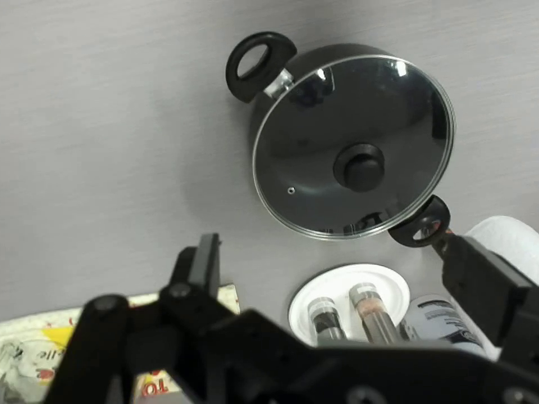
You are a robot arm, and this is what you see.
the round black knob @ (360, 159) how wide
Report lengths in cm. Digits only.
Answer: 5.6
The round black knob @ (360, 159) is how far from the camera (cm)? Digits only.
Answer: 46.5
